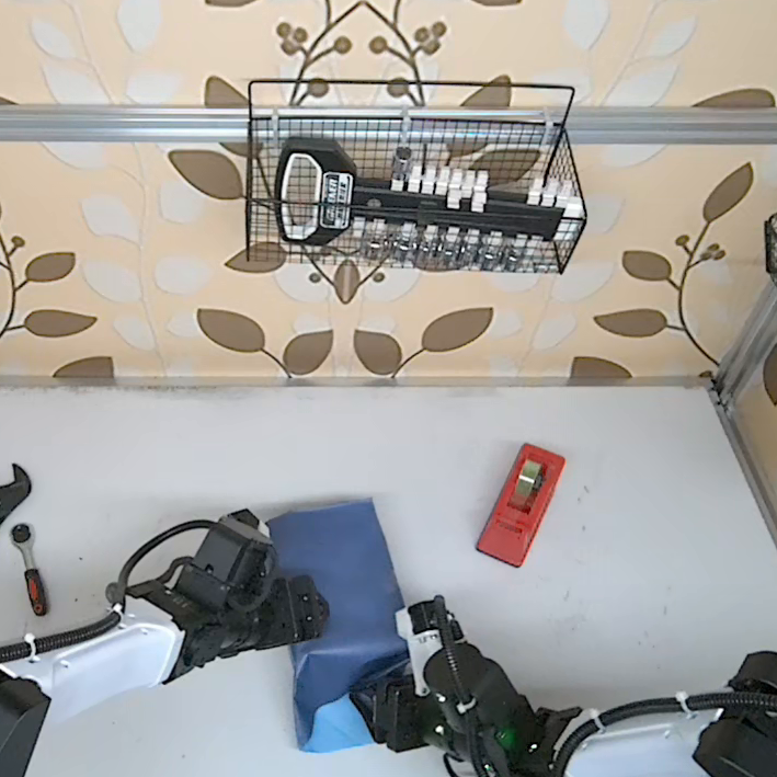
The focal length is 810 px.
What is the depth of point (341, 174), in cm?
83.4
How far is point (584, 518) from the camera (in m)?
1.072
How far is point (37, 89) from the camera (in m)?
0.918
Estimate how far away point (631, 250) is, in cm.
108.5
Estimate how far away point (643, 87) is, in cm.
91.1
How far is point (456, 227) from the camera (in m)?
0.870
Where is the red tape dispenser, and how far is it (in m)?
(522, 500), 1.025 m
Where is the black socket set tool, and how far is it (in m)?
(321, 194), 0.854 m
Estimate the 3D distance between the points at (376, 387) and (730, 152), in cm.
54.4
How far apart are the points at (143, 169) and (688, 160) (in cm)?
66.7
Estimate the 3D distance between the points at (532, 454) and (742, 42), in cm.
51.0
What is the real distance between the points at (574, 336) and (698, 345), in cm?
19.3
